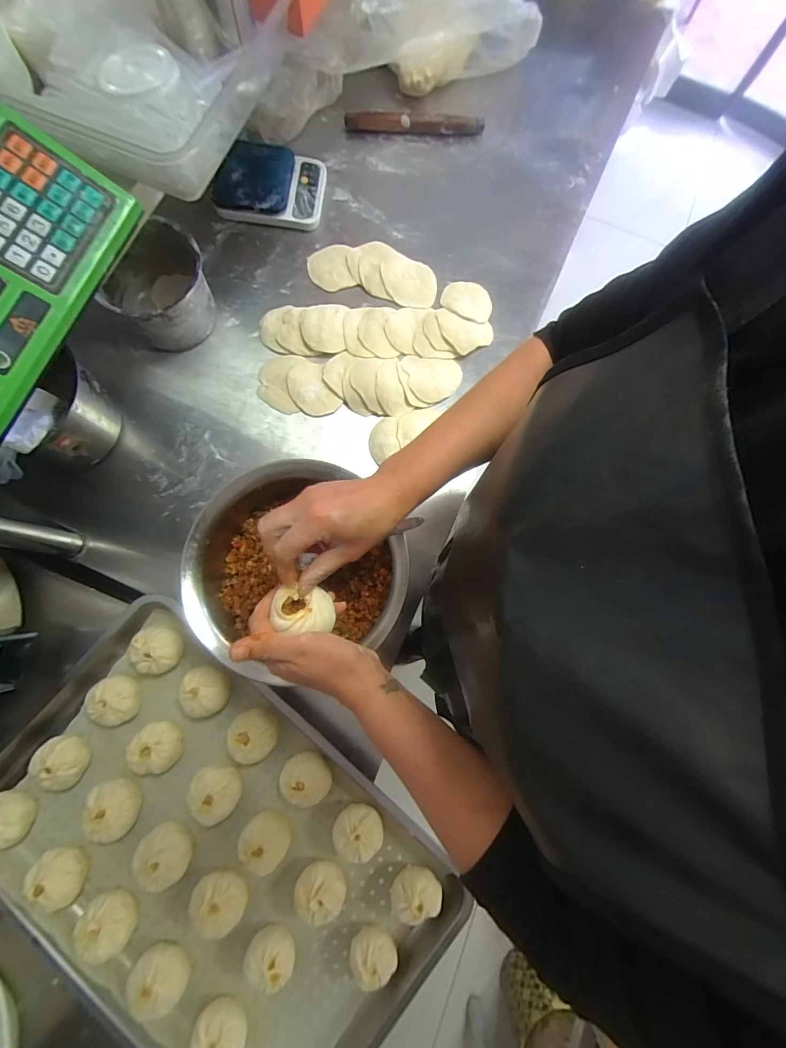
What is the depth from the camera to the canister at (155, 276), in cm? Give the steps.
Edge pixels: (117, 263), (213, 329)
Physical size across the line of sight ≈ 18.1 cm
Size in the image = √((213 - 117)² + (329 - 263)²) = 116 px
Focal length ≈ 420 px
Depth = focal length × physical size / size in the image = 420 × 18.1 / 116 = 65.5 cm
